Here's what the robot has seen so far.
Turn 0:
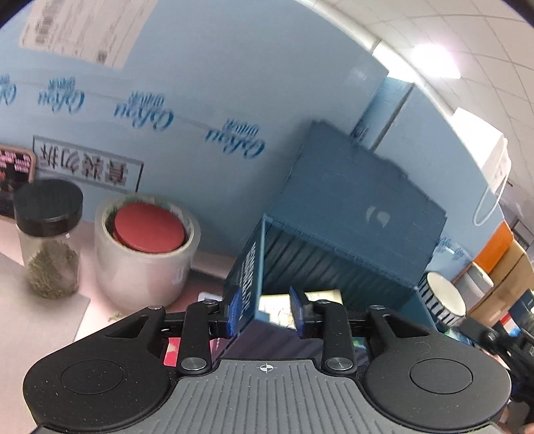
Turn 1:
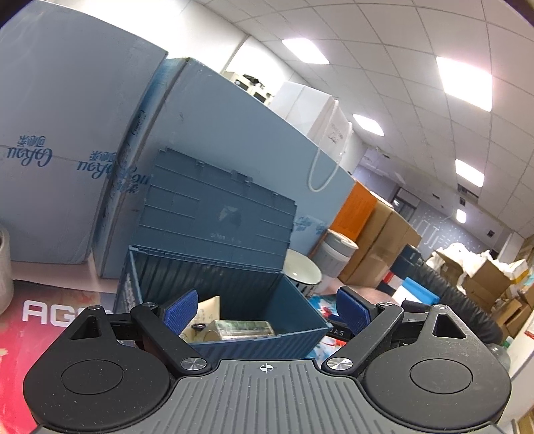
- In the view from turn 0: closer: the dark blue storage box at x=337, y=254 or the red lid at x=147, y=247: the red lid
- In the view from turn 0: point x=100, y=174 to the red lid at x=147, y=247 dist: 9.1cm
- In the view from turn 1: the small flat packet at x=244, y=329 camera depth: 24.8cm
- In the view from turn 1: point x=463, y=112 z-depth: 191.3cm
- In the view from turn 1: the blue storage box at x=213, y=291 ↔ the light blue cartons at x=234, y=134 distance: 18.3cm
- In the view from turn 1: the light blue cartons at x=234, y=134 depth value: 26.8cm
